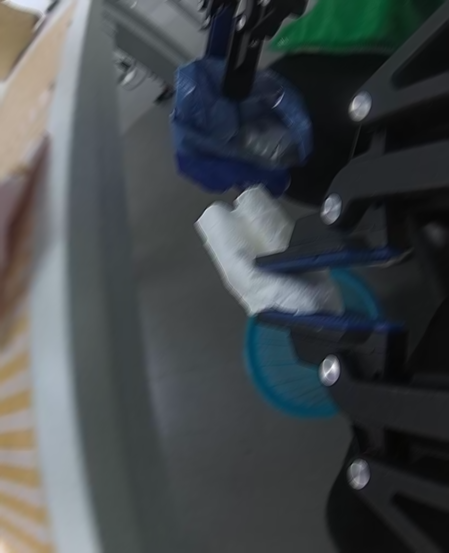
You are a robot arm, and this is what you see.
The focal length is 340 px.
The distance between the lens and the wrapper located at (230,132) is 19.1cm.
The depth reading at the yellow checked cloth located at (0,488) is 14.8cm.
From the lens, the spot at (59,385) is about 12.2cm away.
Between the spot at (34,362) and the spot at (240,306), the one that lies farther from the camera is the spot at (240,306).
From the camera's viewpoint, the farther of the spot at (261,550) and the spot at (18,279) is the spot at (261,550).
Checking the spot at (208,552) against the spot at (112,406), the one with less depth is the spot at (112,406).
